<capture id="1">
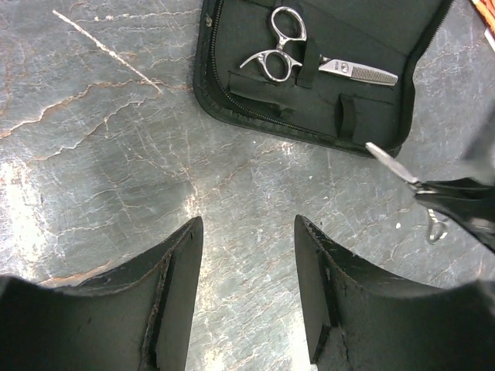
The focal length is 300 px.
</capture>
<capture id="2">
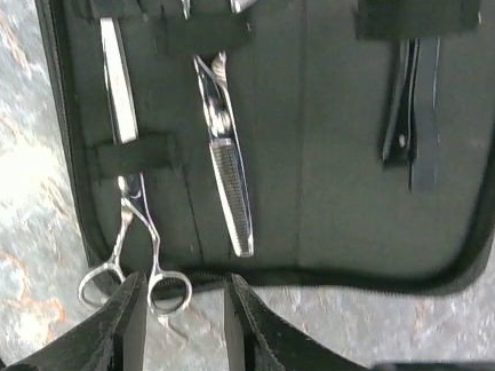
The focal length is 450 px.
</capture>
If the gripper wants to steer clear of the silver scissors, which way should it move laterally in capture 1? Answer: Left
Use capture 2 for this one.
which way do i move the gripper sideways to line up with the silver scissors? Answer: Left
